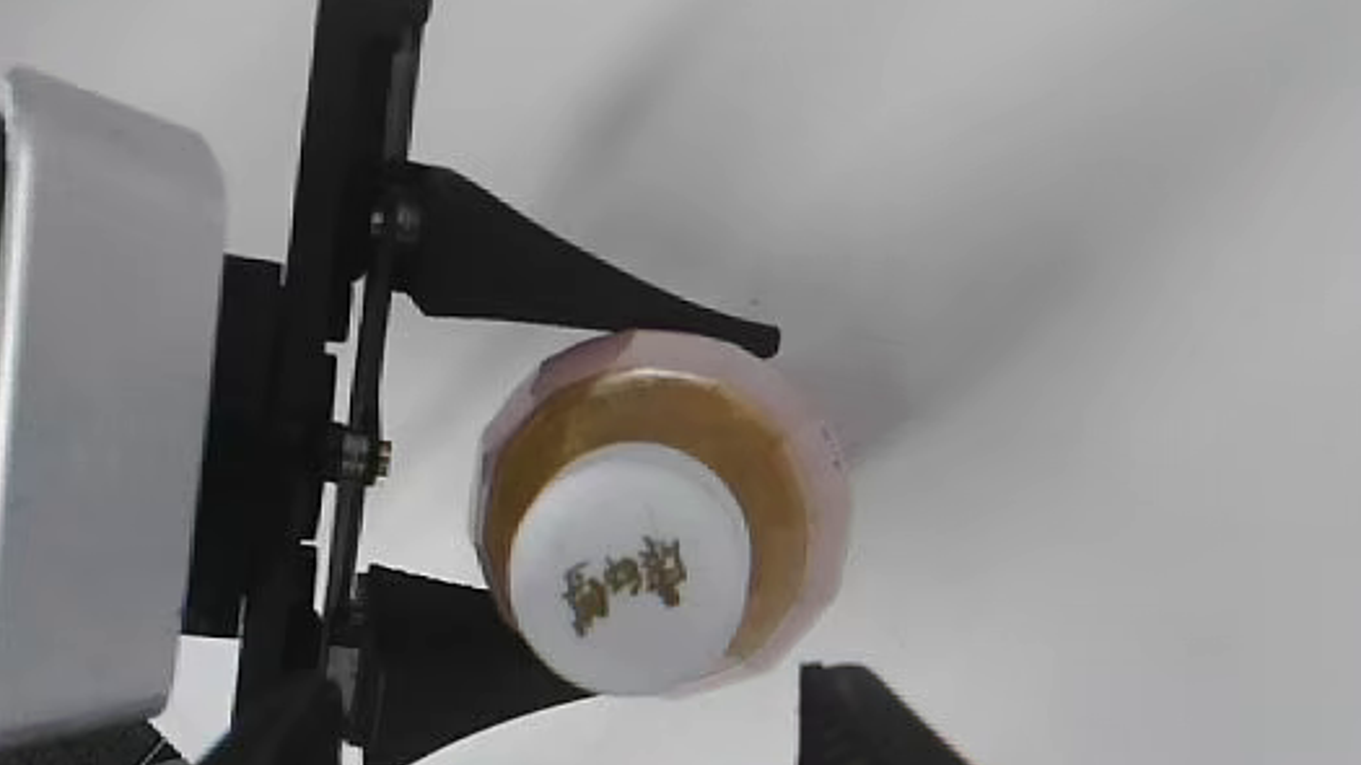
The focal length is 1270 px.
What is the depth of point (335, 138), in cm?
23.1
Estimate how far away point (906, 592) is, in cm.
36.0
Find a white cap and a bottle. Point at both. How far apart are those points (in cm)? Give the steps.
White cap: pixel (631, 545), depth ≈ 17.2 cm
Bottle: pixel (659, 494), depth ≈ 17.3 cm
Difference in the image plane ≈ 0.8 cm
Depth difference = 17.3 - 17.2 = 0.1 cm
Distance = sqrt(difference in the image plane^2 + depth difference^2) = sqrt(0.8^2 + 0.1^2) = 0.8 cm
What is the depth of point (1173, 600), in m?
0.347
